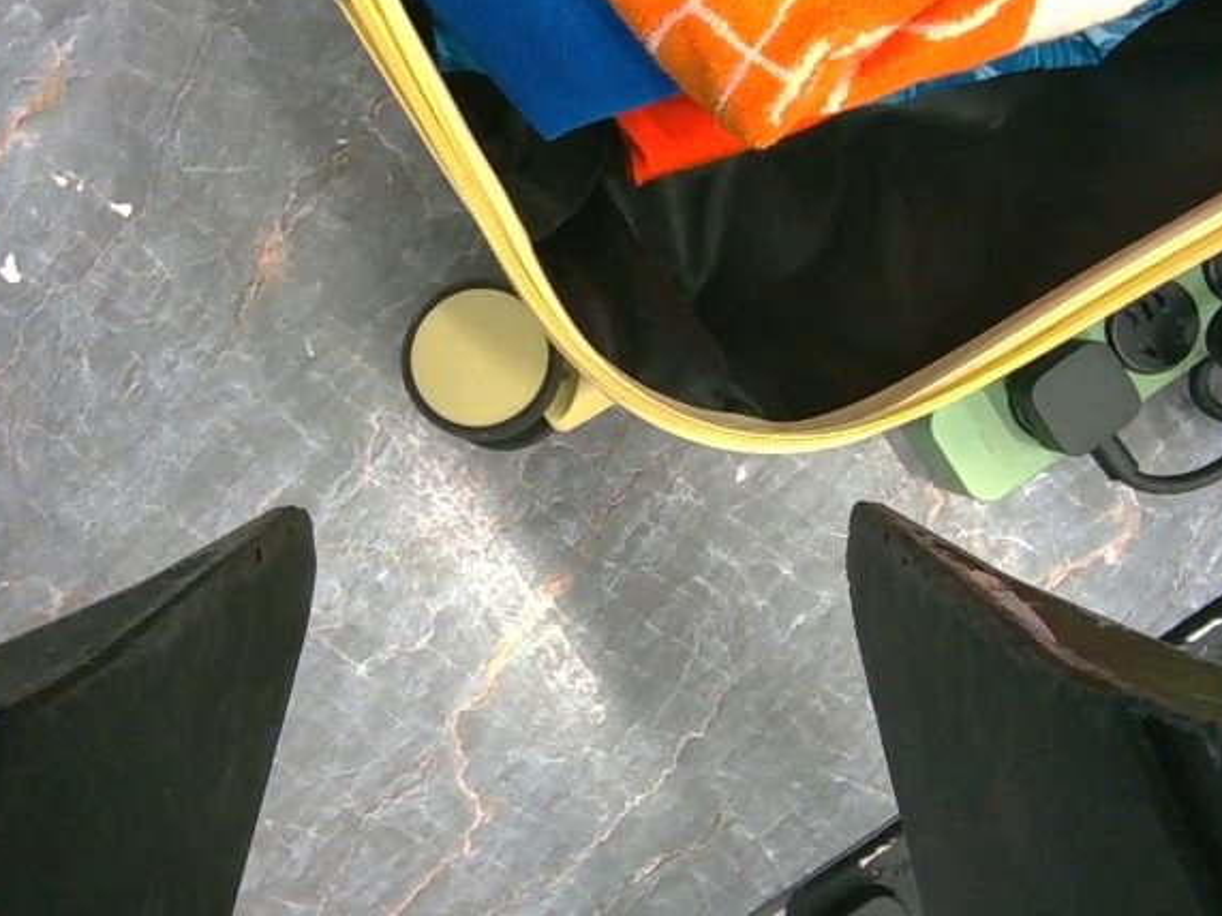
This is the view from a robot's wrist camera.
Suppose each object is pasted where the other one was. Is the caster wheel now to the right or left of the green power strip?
right
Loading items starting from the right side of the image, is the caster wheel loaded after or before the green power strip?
after
